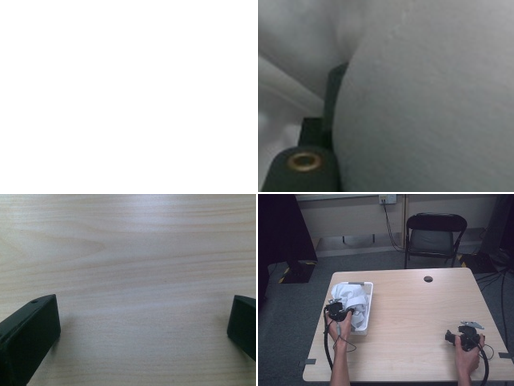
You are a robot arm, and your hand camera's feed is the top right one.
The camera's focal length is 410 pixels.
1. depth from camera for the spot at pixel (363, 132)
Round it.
7 cm
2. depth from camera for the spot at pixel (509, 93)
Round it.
6 cm
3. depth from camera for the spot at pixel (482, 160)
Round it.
6 cm
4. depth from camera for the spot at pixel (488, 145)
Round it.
6 cm
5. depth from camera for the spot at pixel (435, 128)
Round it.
7 cm
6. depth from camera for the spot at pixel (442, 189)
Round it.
7 cm
